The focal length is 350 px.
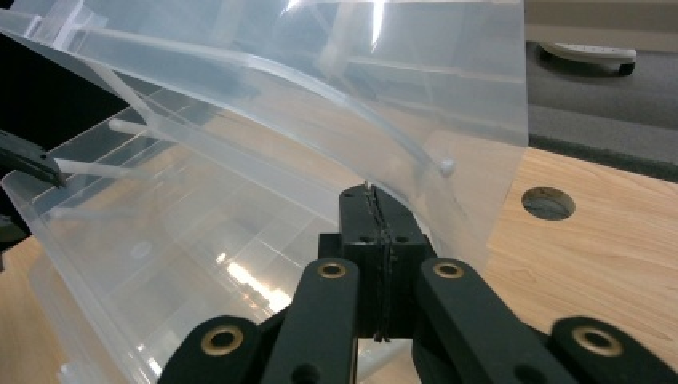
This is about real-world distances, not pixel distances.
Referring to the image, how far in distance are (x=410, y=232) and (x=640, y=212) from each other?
0.370m

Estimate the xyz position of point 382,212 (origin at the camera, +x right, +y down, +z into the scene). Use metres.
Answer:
(0.013, 0.005, 0.098)

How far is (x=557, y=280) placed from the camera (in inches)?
11.83

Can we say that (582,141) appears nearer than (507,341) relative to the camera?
No

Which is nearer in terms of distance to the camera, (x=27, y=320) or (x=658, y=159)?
(x=27, y=320)

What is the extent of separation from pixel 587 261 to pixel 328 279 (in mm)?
330

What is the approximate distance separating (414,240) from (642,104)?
172.6 cm

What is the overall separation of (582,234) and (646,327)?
9.1 centimetres

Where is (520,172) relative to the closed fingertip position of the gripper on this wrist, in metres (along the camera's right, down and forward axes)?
(0.203, -0.033, 0.289)

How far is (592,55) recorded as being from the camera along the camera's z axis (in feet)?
4.868

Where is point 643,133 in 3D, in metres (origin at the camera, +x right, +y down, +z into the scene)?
(1.086, -0.211, 1.222)

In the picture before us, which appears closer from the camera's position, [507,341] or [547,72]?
[507,341]

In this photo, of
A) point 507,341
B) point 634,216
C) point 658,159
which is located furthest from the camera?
point 658,159

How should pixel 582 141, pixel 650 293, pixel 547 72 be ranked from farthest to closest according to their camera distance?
pixel 547 72 → pixel 582 141 → pixel 650 293

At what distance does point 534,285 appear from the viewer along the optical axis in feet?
0.988

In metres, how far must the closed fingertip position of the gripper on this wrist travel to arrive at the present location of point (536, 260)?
0.275

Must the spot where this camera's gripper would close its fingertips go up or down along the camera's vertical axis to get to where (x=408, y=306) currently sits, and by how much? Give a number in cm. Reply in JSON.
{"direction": "down", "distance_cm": 1.9}

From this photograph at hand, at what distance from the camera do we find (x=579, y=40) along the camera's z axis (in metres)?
1.126

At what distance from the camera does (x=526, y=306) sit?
0.952ft

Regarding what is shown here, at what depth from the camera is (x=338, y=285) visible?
0.225ft

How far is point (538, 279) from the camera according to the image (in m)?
0.305

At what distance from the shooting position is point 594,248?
1.033 ft

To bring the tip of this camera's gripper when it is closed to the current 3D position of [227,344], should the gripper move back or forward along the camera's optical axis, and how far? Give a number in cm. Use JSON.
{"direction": "back", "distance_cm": 5.3}

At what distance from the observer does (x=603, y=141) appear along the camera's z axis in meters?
1.234

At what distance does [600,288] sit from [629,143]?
1243 millimetres

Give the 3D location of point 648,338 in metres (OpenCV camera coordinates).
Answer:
(0.231, 0.108, 0.257)

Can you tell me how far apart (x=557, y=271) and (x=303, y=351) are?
0.327m
